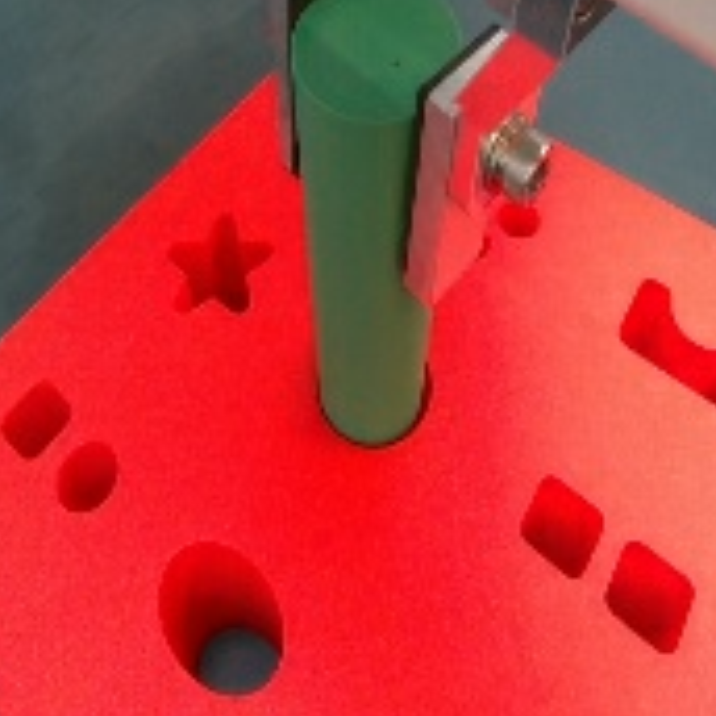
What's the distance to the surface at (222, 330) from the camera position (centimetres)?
That's 21.3 cm.
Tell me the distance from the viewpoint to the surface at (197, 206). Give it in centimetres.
About 24.0 cm.
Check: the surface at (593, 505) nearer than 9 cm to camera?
no
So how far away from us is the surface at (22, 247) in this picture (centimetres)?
That's 27.0 cm.
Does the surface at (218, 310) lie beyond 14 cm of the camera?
yes
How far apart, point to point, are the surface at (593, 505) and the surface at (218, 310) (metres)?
approx 0.124 m
